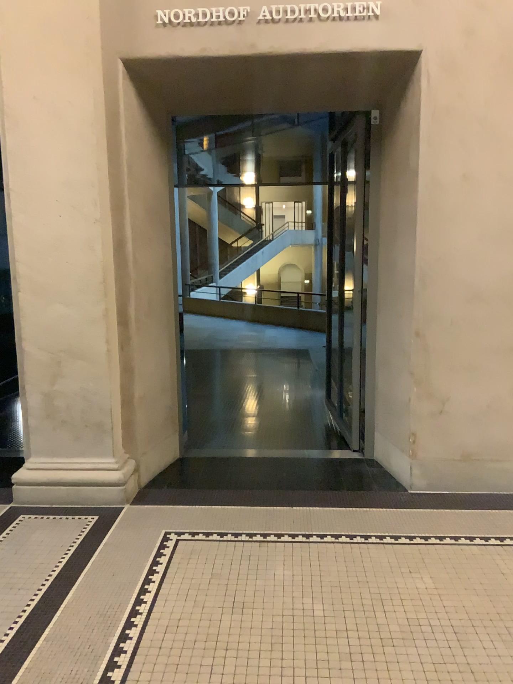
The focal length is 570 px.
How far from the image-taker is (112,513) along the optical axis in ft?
11.2

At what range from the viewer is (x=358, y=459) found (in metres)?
4.32

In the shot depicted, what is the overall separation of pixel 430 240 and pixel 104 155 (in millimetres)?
2023

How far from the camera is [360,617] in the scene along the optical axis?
2.42 m

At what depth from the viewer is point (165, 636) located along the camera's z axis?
2301 mm

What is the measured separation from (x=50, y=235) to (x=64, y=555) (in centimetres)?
183

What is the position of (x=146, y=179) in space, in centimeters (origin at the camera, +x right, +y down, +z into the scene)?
(-72, -103, 377)

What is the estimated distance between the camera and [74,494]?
140 inches

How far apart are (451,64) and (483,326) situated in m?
1.56

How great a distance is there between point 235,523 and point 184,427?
180 centimetres

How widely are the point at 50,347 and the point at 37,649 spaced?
1791 mm

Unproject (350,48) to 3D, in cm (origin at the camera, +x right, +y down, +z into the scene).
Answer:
(56, -168, 334)

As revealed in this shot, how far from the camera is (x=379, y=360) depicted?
163 inches

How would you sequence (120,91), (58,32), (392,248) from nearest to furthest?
(58,32), (120,91), (392,248)

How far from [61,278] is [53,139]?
82 cm

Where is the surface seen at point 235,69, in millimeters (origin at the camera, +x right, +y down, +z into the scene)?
(-124, -1622, 3479)

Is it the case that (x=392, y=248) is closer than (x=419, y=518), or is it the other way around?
(x=419, y=518)

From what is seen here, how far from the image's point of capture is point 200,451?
4.53m

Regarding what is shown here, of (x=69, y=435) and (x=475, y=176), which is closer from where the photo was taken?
(x=475, y=176)

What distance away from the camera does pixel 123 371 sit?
369 centimetres

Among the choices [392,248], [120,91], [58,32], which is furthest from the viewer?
[392,248]

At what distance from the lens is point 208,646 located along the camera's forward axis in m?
2.23

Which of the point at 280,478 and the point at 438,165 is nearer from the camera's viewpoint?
the point at 438,165
